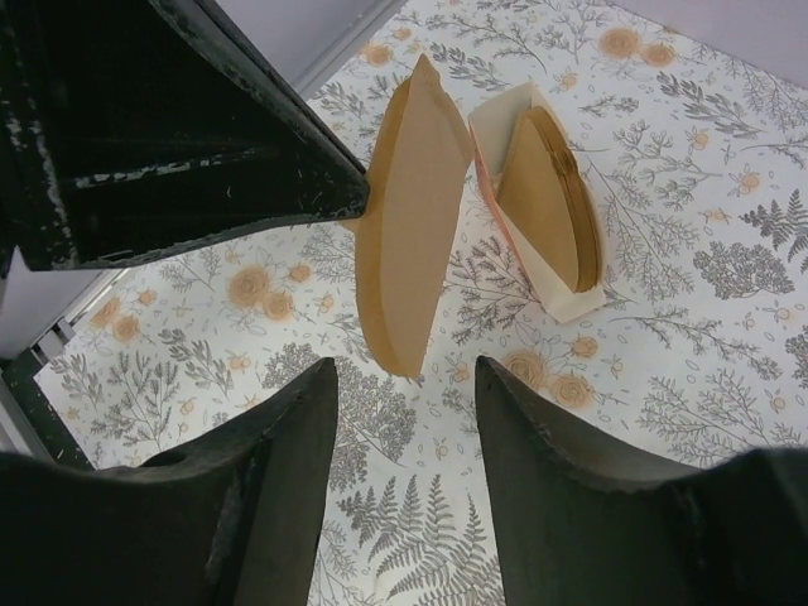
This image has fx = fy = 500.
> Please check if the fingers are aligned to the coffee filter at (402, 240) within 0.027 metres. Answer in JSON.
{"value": true}
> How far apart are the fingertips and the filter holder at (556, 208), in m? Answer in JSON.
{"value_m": 0.275}
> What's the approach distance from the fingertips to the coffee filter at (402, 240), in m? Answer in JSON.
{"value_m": 0.044}
